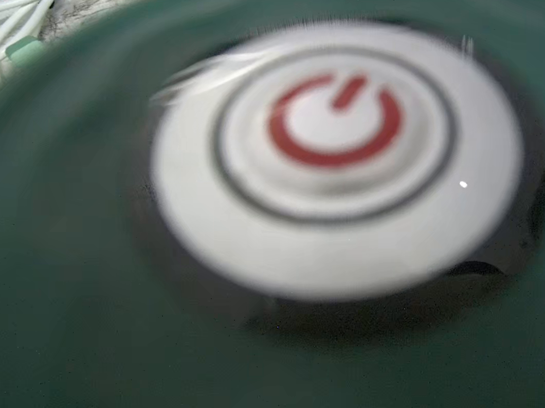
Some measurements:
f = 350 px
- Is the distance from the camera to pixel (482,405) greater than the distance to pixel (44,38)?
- No.
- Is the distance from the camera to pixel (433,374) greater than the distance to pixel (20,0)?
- No.
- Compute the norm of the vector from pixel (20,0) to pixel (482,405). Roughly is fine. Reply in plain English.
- Pixel (20,0) and pixel (482,405) are 50 cm apart.
